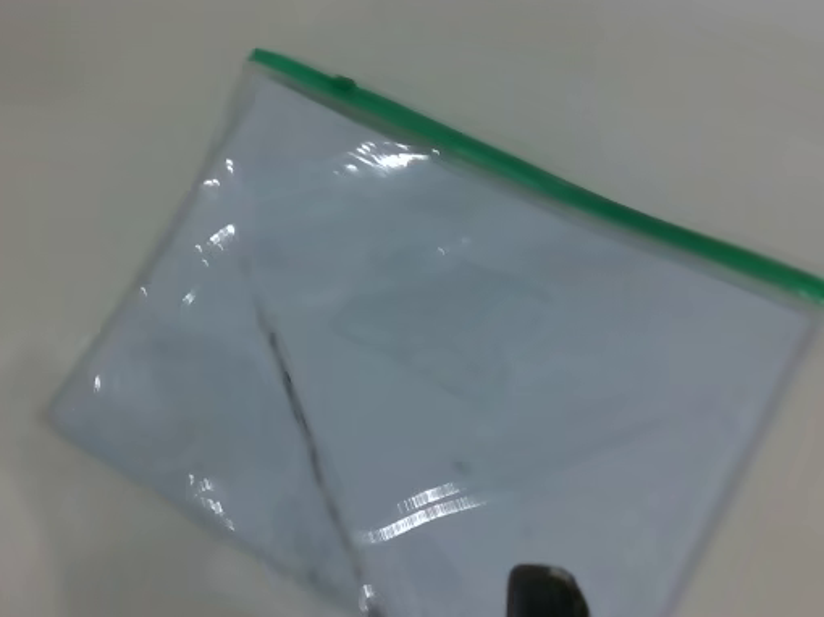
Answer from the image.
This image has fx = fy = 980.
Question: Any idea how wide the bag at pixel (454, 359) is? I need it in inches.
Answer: 11.6

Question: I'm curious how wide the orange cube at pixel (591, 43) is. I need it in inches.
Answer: not in this picture

